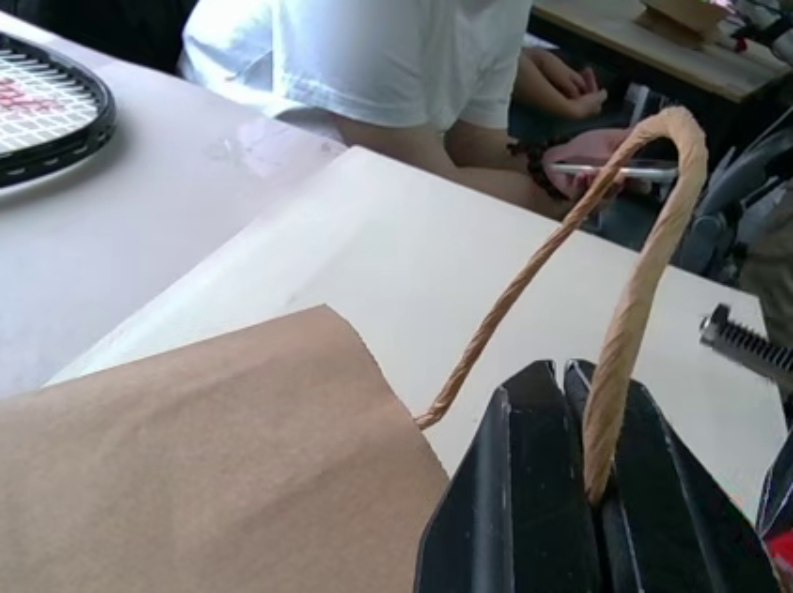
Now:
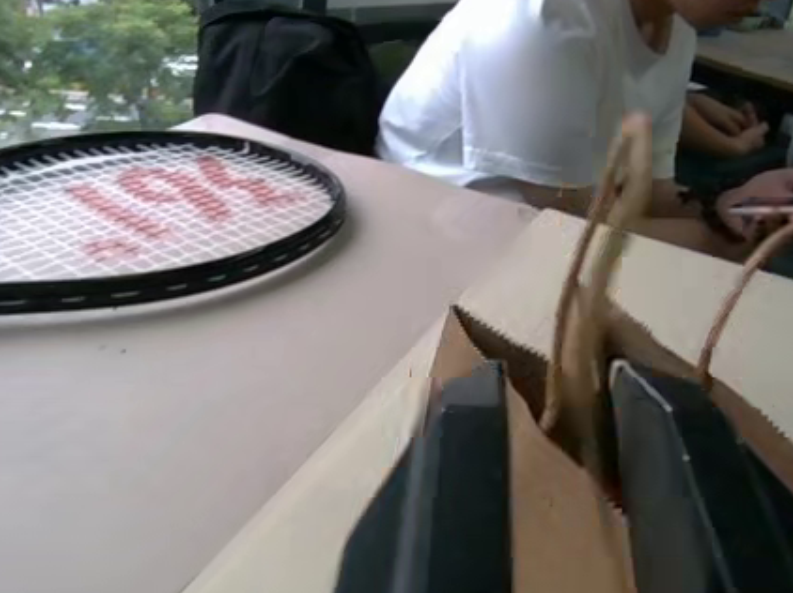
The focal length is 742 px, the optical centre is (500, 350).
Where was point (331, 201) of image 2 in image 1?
[95, 114]
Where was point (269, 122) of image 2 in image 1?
[39, 18]
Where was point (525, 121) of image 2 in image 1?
[342, 49]
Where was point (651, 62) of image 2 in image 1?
[485, 3]
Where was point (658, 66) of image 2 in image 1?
[493, 8]
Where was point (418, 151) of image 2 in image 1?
[226, 72]
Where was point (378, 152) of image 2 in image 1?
[181, 70]
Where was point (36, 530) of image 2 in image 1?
out of view
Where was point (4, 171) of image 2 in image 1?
out of view
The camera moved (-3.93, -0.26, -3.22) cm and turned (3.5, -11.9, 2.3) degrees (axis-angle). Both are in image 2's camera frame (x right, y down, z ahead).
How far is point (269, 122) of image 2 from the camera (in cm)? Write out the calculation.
Match in image 1: (39, 18)
Lens distortion: too large to triangulate
Estimated depth ~ 84.1 cm
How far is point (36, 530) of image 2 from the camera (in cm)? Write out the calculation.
Match in image 1: out of view, so can't triangulate
Estimated depth ~ 30.5 cm
